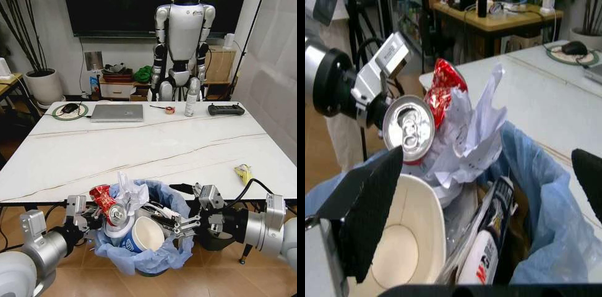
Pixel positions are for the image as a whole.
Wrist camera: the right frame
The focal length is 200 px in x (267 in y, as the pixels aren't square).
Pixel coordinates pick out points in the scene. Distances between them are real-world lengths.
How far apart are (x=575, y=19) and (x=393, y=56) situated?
3039 mm

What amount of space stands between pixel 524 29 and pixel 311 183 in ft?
5.847

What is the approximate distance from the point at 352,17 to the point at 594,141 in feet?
3.889

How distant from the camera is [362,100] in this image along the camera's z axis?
0.854 feet

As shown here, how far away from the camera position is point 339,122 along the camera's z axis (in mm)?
1174

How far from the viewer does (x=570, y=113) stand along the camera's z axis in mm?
533

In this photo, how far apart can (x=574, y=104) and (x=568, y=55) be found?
36.1 cm

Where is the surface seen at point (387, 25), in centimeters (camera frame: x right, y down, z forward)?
(-121.4, -168.8, 373.3)

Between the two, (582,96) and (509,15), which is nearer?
(582,96)

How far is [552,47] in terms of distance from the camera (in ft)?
2.950

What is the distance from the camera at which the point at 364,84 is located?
25.9 centimetres

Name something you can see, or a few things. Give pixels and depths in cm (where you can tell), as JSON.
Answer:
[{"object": "tube", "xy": [487, 248]}, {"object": "paper cup", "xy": [406, 242]}, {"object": "red can", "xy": [407, 127], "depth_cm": 22.3}]

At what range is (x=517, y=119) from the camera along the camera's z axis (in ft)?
1.741

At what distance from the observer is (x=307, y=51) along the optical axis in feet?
0.856

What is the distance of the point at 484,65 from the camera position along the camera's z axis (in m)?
0.793

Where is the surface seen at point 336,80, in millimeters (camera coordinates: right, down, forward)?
(-152, -67, 268)

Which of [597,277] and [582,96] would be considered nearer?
[597,277]

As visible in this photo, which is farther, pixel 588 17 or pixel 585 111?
pixel 588 17
